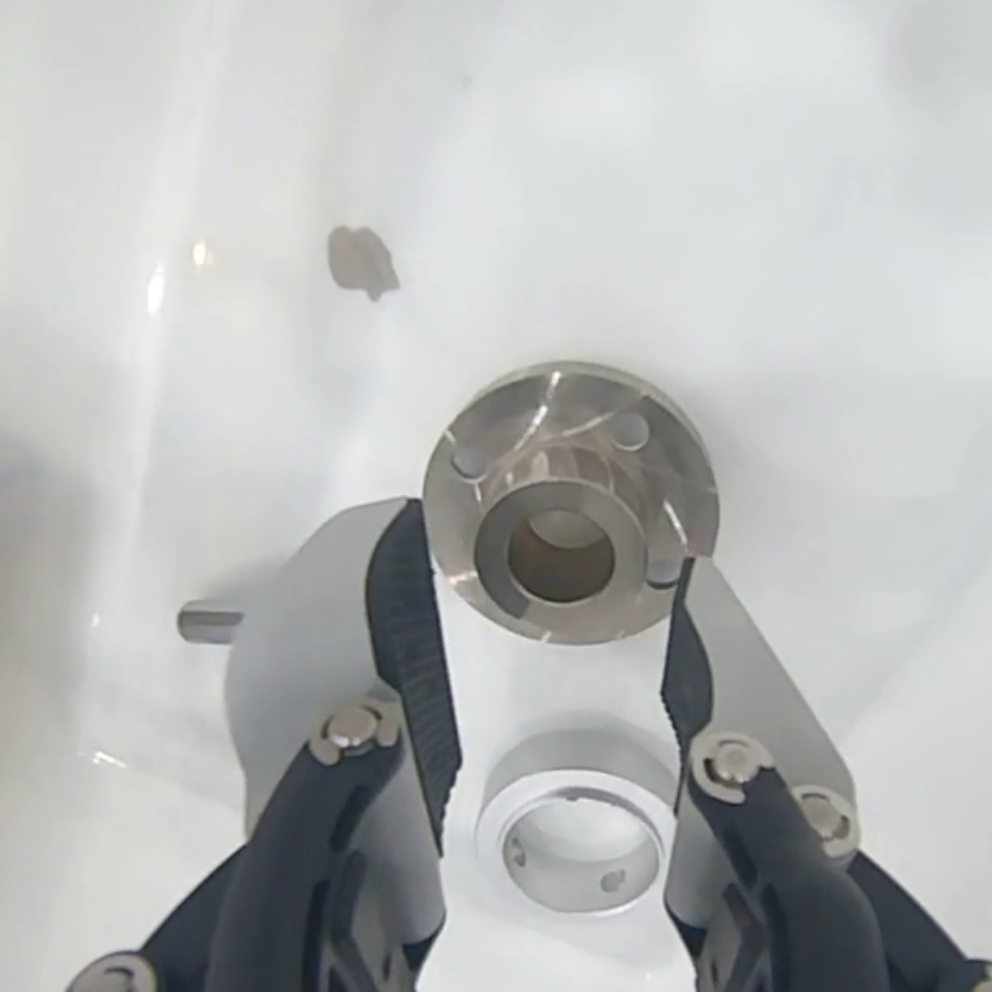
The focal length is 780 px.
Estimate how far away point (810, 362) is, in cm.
13.8
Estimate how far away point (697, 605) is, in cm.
12.1
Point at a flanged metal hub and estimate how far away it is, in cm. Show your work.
Position in the image: (562, 500)
Endpoints: (489, 619), (651, 386)
Span in pixels = √((651 − 489)² + (619 − 386)²) = 284 px
Real span ≈ 5.2 cm
Depth = focal length × real span ÷ span in pixels = 780 × 5.2 ÷ 284 = 14.3 cm
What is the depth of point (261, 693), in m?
0.104
